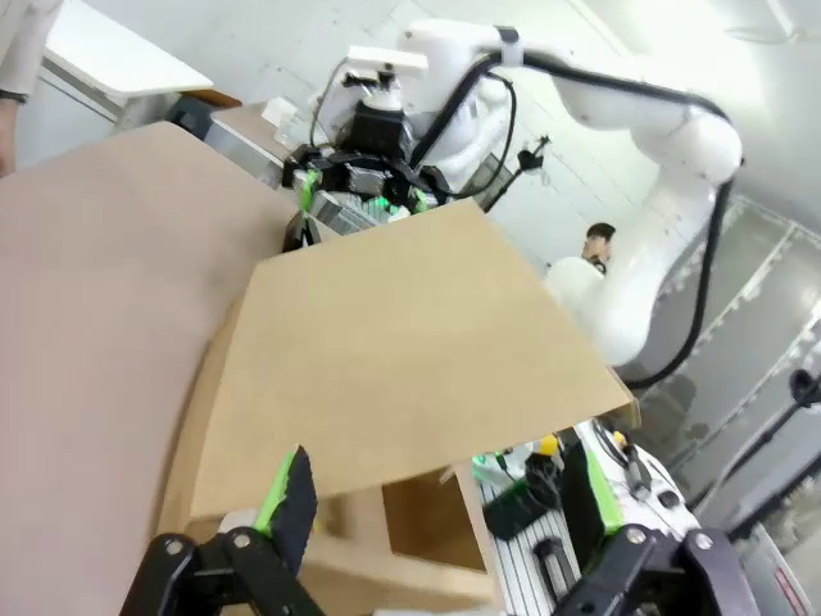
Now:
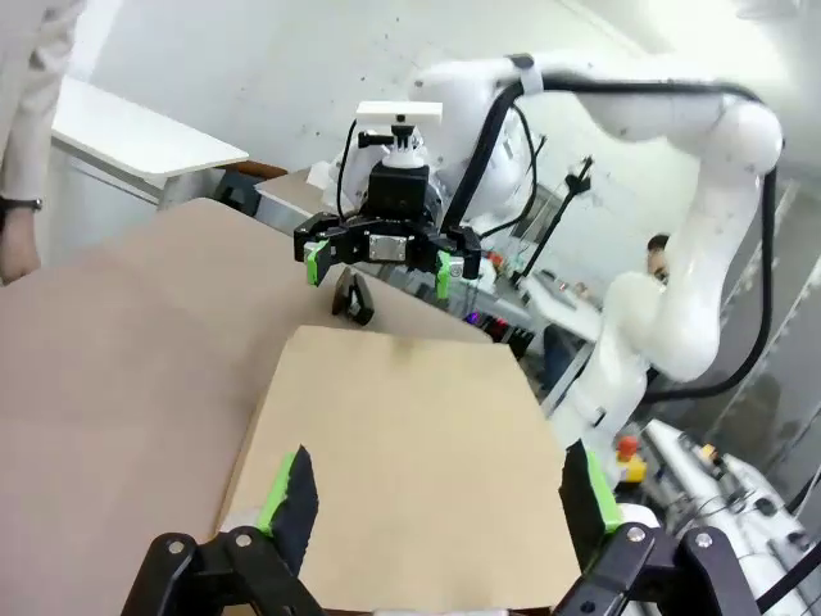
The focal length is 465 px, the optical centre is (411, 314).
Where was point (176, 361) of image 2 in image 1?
[132, 287]
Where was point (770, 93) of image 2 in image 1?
[738, 112]
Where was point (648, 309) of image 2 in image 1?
[584, 295]
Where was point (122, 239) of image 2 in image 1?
[86, 156]
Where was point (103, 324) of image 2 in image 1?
[63, 242]
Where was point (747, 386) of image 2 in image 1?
[662, 383]
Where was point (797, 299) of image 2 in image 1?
[725, 309]
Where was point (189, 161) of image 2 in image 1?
[154, 82]
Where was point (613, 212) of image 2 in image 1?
[559, 193]
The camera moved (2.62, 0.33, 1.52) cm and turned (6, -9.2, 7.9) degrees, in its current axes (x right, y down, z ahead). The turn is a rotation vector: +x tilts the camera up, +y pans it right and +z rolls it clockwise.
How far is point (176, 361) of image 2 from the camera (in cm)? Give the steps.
Match in image 1: (132, 287)
Lens distortion: too large to triangulate
Estimated depth: about 37.9 cm
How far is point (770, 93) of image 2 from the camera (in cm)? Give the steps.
Match in image 1: (738, 112)
Lens distortion: too large to triangulate
Estimated depth: about 192.4 cm
